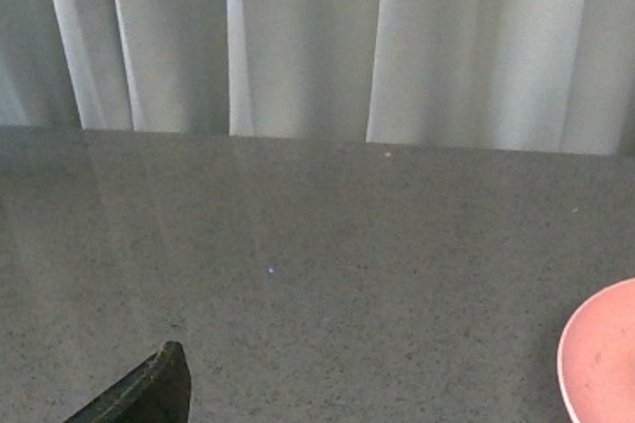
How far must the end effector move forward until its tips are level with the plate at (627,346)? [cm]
27.6 cm
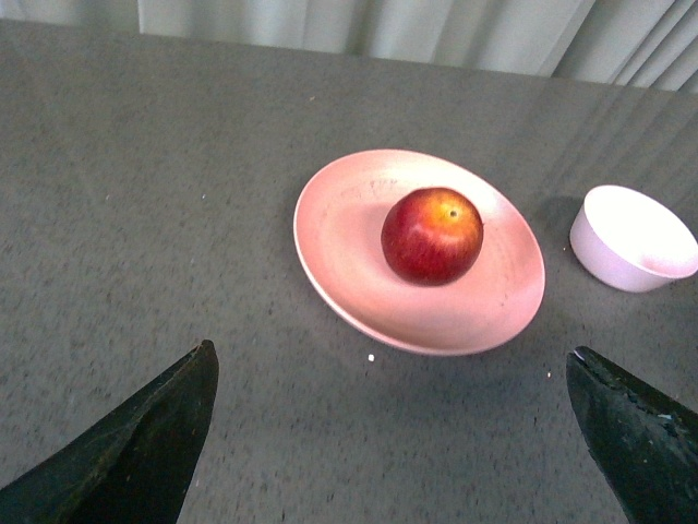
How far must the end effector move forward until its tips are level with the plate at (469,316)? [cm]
21.3 cm
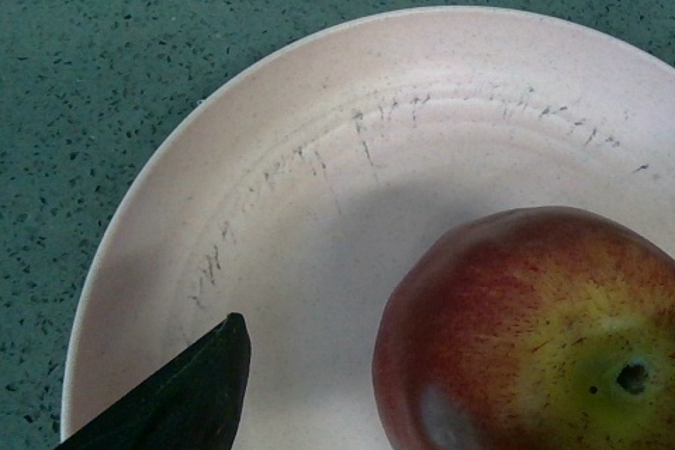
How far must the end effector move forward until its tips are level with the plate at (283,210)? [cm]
7.7 cm
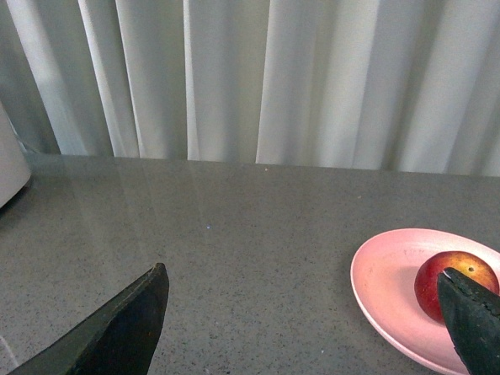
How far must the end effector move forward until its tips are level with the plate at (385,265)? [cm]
27.5 cm
